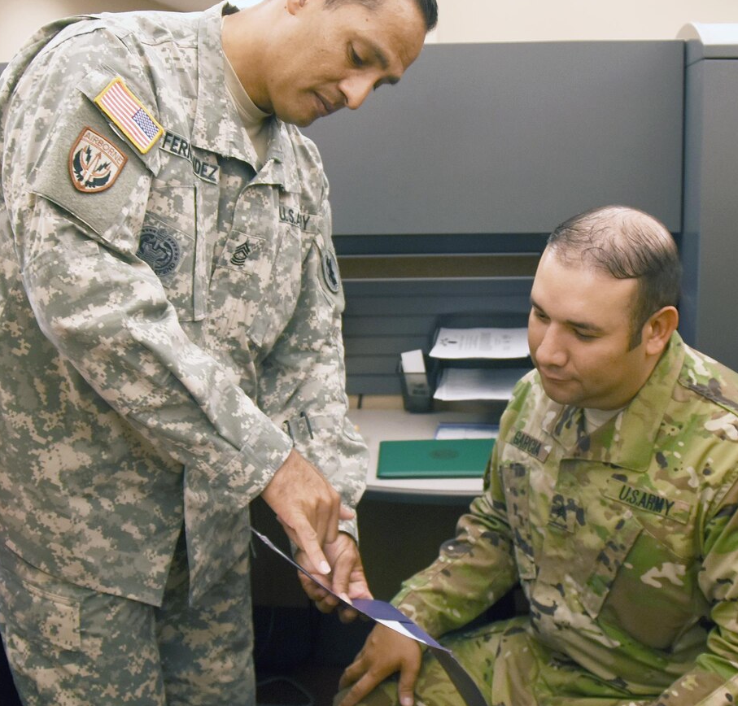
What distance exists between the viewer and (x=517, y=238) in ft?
6.17

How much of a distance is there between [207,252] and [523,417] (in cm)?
53

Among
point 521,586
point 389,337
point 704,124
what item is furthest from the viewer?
point 389,337

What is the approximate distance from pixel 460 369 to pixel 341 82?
3.31ft

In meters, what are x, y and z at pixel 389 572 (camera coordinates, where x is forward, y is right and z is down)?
(2.30, 0.05, 0.56)

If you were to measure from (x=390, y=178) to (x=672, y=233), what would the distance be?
0.56 metres

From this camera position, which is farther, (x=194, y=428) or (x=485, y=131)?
(x=485, y=131)

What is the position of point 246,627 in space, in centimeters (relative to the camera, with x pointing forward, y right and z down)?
(131, -18, 40)

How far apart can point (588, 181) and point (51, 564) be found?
3.98 feet

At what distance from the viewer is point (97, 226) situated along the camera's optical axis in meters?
0.90

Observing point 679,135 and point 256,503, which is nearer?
point 679,135

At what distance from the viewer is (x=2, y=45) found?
5851 millimetres

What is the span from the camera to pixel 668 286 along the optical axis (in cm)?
117

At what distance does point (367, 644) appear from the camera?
1.30 m

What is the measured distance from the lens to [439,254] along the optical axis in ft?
6.68

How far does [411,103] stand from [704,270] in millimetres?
632

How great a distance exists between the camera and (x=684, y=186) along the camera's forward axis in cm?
174

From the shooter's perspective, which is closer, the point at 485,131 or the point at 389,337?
the point at 485,131

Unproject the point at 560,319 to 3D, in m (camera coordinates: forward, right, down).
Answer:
(1.15, 0.24, -0.04)

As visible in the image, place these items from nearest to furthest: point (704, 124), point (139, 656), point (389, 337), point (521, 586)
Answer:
point (139, 656) → point (521, 586) → point (704, 124) → point (389, 337)

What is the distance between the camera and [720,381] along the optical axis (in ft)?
3.90

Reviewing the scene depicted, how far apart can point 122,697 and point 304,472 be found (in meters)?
0.39

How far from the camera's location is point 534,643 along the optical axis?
130cm
